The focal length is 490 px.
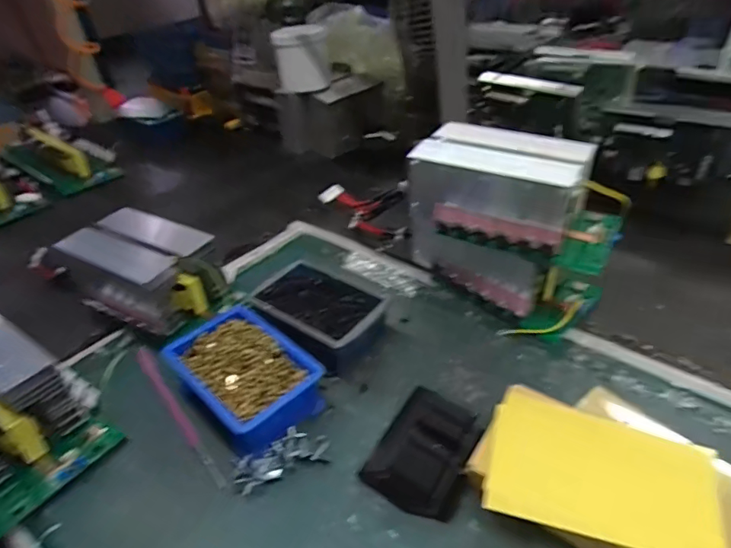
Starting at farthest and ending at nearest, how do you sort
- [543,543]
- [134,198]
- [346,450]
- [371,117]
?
[371,117]
[134,198]
[346,450]
[543,543]

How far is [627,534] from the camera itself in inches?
13.98

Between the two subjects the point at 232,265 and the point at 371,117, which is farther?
the point at 371,117

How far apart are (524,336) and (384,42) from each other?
2.887 ft

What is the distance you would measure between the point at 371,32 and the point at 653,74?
0.667 m

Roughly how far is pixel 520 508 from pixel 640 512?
87 millimetres

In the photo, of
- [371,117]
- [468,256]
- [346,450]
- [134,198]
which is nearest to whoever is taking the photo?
[346,450]

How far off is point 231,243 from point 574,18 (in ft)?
5.169

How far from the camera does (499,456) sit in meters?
0.401

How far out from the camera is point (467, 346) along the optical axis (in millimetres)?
555

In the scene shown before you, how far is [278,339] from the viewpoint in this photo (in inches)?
19.87

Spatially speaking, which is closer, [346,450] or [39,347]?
[346,450]

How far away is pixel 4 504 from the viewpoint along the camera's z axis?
16.44 inches

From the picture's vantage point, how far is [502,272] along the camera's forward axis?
1.905 feet

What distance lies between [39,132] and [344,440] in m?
0.941

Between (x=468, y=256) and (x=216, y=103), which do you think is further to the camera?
(x=216, y=103)

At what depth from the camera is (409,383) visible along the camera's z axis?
20.06 inches

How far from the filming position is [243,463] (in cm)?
44.3

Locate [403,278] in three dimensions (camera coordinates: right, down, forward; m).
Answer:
(0.052, 0.006, 0.665)

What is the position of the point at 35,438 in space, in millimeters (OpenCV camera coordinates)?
(-296, 148, 441)

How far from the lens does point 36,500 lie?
421 mm

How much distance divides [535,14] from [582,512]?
175.1 centimetres

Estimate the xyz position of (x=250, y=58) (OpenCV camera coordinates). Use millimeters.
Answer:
(-232, -438, 998)
